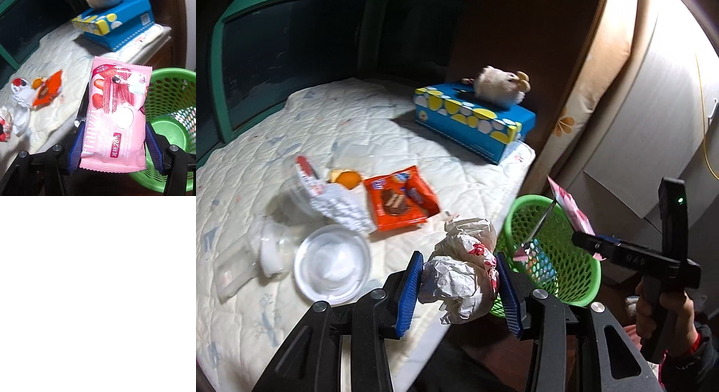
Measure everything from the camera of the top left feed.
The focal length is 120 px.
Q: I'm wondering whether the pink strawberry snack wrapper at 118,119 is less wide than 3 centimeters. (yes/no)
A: no
